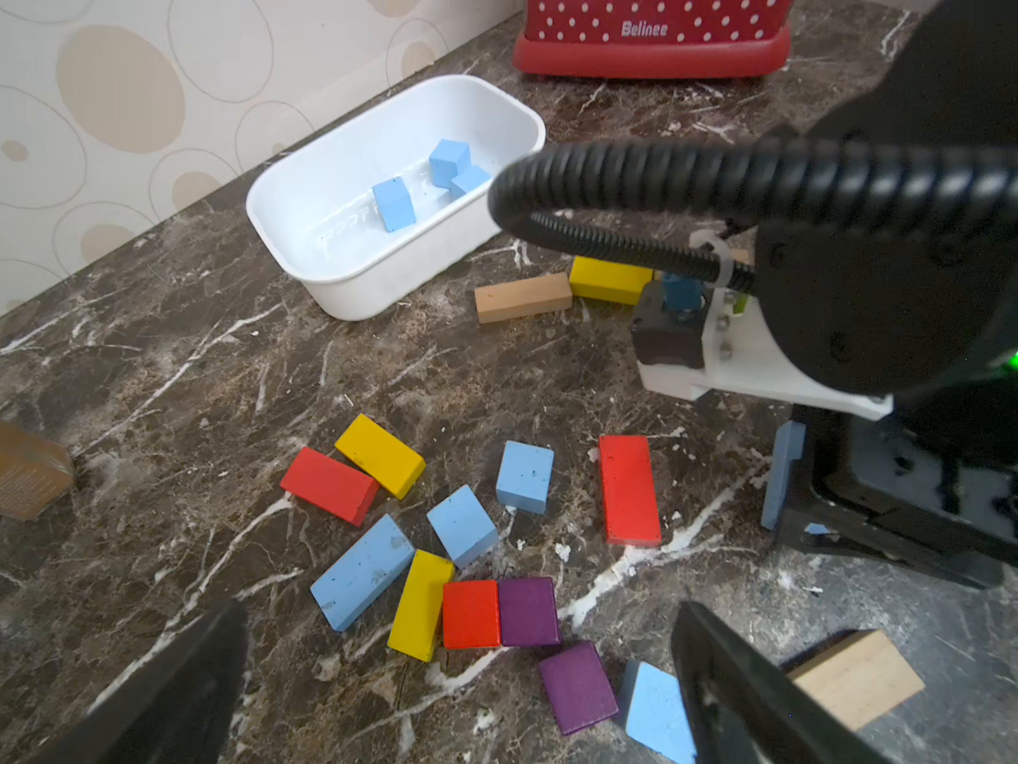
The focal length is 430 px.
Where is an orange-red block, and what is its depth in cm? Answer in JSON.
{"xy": [318, 479], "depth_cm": 28.7}
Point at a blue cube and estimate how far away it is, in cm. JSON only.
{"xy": [525, 470], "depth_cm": 25.4}
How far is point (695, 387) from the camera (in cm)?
19.7
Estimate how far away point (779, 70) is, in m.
0.448
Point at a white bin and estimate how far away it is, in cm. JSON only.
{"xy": [313, 213], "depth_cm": 42.2}
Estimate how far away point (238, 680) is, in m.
0.091
